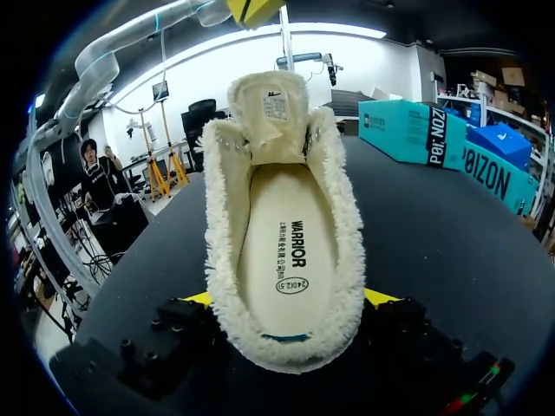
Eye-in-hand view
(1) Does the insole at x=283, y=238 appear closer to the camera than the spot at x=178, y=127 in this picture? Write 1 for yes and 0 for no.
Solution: 1
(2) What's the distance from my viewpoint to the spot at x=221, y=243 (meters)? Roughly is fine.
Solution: 0.08 meters.
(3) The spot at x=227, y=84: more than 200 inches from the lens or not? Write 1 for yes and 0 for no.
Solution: 0
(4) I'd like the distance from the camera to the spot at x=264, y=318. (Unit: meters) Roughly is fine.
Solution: 0.07 meters.
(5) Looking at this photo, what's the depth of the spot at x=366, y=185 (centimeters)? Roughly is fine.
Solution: 25 centimeters.
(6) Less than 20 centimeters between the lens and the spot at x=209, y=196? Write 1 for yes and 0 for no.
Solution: 1
